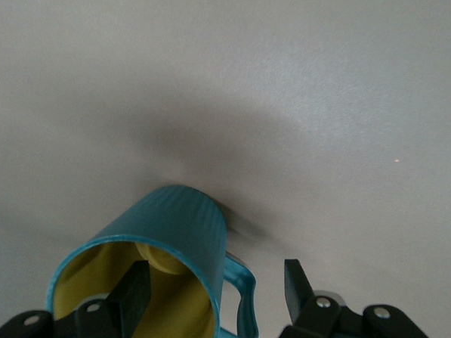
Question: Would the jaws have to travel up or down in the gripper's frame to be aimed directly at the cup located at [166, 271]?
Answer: Down.

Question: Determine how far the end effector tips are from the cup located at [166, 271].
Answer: Approximately 7 centimeters.

